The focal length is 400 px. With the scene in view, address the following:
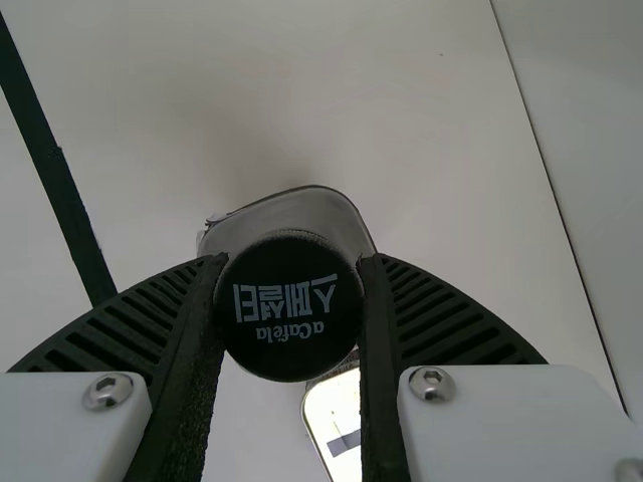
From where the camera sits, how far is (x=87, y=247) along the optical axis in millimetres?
257

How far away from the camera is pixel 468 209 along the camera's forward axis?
0.267m

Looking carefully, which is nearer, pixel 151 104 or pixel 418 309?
pixel 418 309

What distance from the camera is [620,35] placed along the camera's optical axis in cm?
18.8

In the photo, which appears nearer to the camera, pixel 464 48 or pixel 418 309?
pixel 418 309

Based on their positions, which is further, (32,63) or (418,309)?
(32,63)

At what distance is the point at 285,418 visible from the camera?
0.267m

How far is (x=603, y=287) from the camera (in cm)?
26.1

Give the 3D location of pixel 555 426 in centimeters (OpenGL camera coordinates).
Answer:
(3.3, -2.7, -5.6)

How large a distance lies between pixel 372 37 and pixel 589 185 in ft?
0.548

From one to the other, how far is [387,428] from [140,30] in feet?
0.929

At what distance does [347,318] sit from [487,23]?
0.258 m

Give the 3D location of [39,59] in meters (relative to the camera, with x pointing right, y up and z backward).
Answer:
(-0.182, 0.116, -0.251)

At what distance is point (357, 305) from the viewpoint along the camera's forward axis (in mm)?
94

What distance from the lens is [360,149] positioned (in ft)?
0.860

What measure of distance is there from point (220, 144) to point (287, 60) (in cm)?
7.0

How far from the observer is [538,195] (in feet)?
0.882

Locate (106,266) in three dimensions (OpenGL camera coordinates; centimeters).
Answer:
(-14.2, -1.7, -25.9)

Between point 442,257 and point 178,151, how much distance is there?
18.9 centimetres

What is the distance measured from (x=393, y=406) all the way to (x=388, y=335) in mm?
18

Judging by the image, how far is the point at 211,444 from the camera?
266 mm
